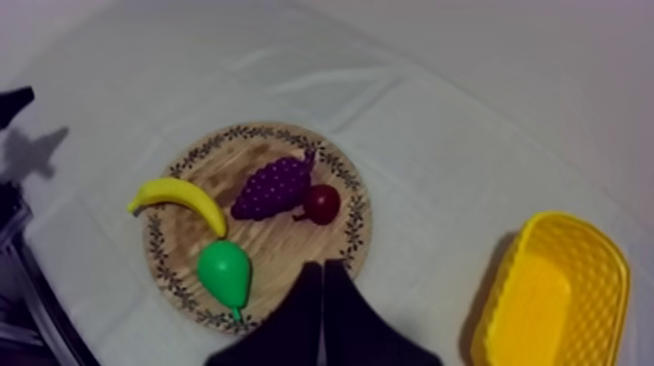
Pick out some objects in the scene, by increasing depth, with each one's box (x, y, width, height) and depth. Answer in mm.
1. green toy pear: [198, 240, 53, 81], 393 mm
2. yellow plastic basket: [471, 212, 159, 154], 440 mm
3. red toy cherry: [293, 184, 48, 41], 452 mm
4. purple toy grapes: [231, 150, 84, 71], 453 mm
5. yellow toy banana: [127, 177, 100, 61], 459 mm
6. round wooden board: [144, 123, 228, 211], 463 mm

